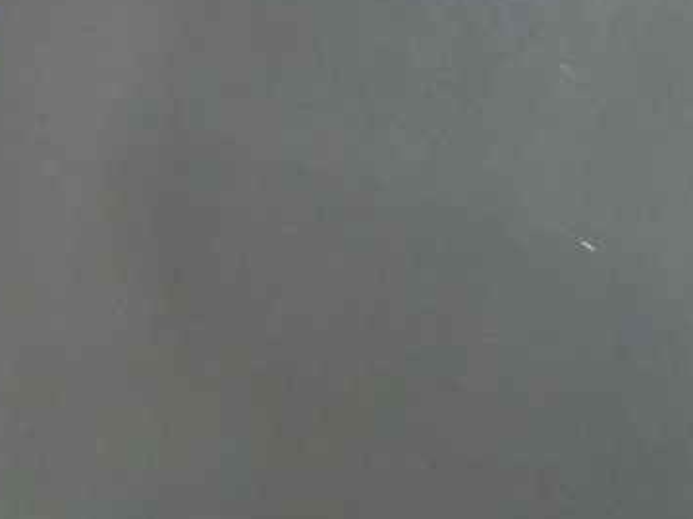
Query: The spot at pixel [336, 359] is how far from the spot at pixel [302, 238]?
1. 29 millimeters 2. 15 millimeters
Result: 1.
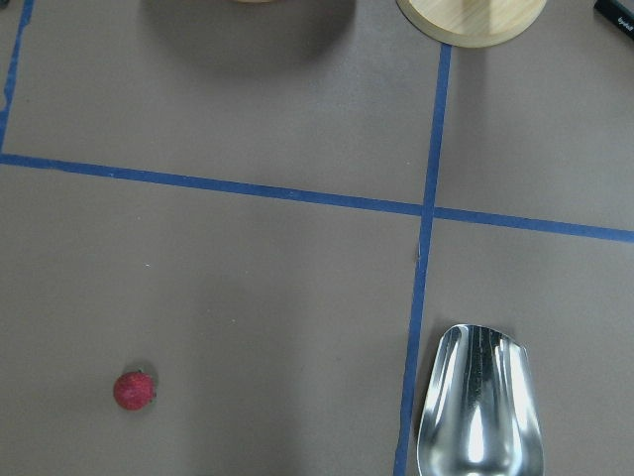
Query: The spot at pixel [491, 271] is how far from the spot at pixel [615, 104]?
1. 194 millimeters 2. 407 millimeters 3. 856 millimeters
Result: 1.
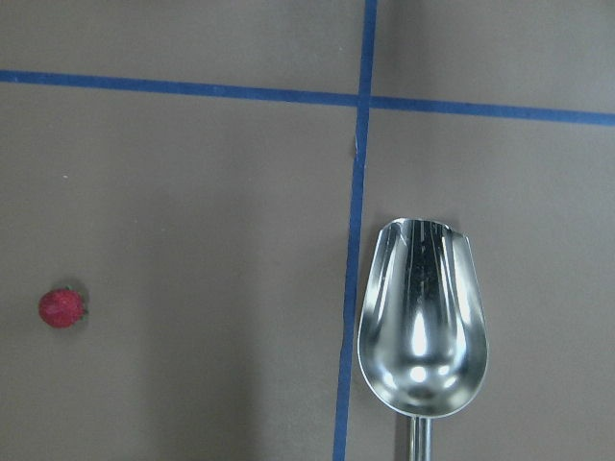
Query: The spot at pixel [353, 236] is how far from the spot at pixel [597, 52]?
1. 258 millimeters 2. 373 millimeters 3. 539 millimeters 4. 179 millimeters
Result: 1.
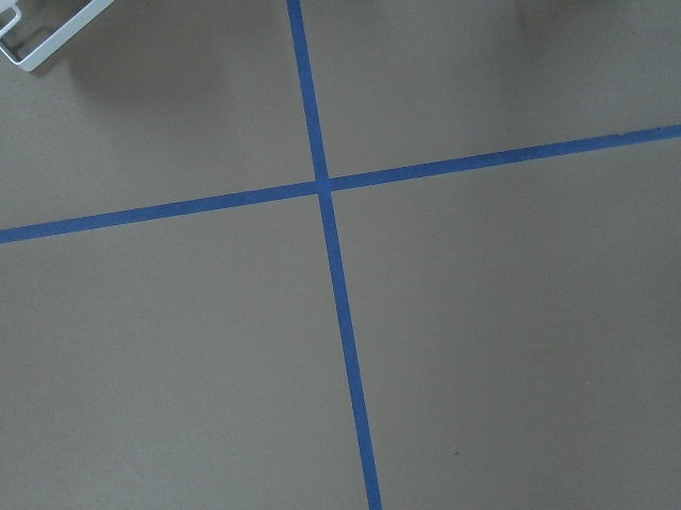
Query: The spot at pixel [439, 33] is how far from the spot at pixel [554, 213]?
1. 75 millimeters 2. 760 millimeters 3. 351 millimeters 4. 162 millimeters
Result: 4.
